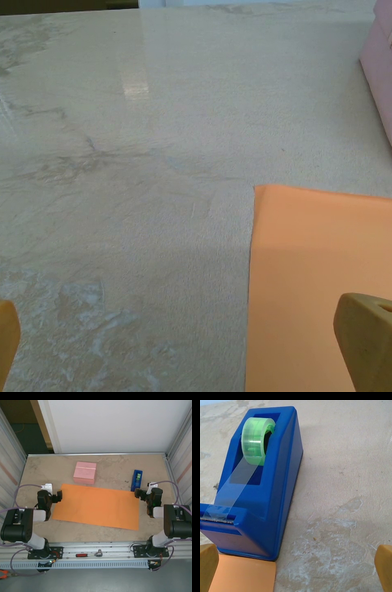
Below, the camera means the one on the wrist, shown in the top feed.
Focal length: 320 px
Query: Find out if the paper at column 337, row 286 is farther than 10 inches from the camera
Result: No.
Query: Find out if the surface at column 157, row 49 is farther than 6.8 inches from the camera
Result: Yes.
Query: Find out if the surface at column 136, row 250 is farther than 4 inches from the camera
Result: Yes.
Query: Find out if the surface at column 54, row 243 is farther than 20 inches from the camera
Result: No.
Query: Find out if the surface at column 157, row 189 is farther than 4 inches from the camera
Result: Yes.
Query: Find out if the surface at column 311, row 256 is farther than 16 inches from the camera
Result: No.
